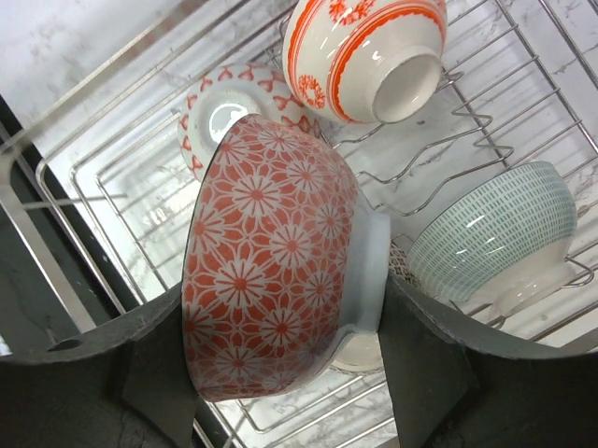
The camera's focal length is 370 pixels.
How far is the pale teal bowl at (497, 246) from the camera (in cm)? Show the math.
Actual size ≈ 7.1 cm
Opposite edges: (467, 195), (534, 301)
Size in pixels = √((534 − 467)² + (301 − 195)²) = 125 px
Distance from the camera = focal length × actual size ÷ size in pixels = 370 × 7.1 ÷ 125 = 21.0 cm
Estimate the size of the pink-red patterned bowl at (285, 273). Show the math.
Actual size ≈ 9.0 cm
Opposite edges: (264, 395), (308, 136)
Size in pixels = √((308 − 264)² + (395 − 136)²) = 263 px
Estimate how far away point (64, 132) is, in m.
0.36
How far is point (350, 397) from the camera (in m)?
0.34
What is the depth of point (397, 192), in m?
0.32
